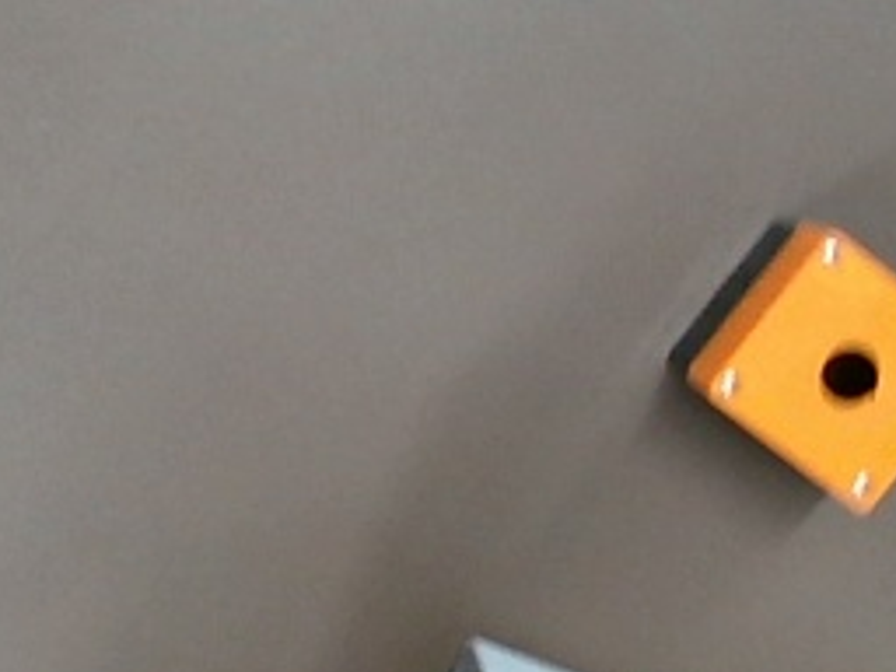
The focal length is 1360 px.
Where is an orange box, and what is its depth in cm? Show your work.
Location: (834, 358)
Edges: (765, 444), (895, 278)
Apparent size = sqrt((895 - 765)**2 + (444 - 278)**2) = 211 px
True size ~ 7.3 cm
Distance from the camera = focal length * true size / apparent size = 1360 * 7.3 / 211 = 47.1 cm
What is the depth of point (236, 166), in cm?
50.8
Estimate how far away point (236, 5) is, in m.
0.498
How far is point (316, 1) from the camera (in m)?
0.500
